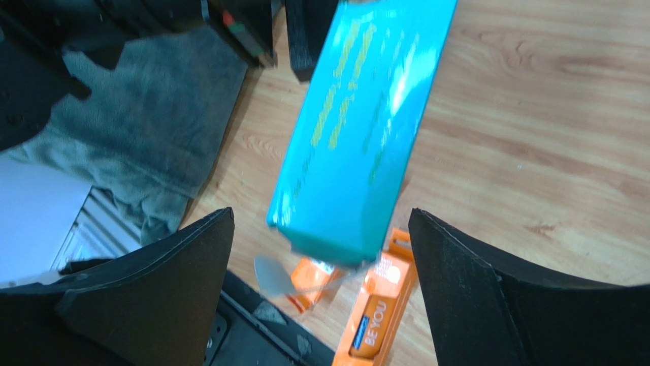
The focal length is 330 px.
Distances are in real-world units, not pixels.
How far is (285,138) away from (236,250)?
0.16 meters

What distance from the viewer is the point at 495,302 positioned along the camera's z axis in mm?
74

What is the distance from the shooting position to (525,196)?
30.0 centimetres

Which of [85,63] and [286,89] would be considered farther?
[286,89]

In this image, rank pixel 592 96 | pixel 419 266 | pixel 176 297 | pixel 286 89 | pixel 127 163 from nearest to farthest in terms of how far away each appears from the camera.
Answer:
pixel 176 297
pixel 419 266
pixel 592 96
pixel 127 163
pixel 286 89

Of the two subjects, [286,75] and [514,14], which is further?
[286,75]

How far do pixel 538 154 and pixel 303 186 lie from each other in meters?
0.29

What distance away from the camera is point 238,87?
46.5 centimetres

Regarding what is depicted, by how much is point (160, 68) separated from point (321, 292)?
317mm

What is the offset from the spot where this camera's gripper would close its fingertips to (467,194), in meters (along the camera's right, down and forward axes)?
(0.146, -0.005, 0.173)

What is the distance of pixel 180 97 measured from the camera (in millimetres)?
404

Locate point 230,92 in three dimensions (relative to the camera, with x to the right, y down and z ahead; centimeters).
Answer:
(-12.7, -12.5, 45.6)

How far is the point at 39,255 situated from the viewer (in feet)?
1.91

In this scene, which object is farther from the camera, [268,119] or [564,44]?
[268,119]

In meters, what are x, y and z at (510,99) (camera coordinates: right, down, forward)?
(0.189, -0.082, 0.324)

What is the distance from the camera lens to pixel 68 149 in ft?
1.27

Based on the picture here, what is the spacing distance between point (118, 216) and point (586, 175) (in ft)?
2.11

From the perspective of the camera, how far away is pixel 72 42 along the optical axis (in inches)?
6.82

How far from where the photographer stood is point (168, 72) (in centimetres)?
39.0

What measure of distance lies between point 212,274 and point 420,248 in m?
0.08

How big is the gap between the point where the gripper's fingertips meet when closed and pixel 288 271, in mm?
259

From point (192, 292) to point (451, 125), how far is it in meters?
0.31

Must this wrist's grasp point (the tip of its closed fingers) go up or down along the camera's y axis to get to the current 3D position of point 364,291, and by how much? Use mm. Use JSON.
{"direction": "down", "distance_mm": 87}

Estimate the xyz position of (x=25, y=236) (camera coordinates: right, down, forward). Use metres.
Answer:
(-0.507, 0.093, 0.555)

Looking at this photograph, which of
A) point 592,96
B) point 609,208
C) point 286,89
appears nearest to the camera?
point 609,208

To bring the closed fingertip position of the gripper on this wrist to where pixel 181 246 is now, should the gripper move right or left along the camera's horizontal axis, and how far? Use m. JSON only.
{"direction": "left", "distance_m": 0.044}

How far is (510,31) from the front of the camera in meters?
0.34
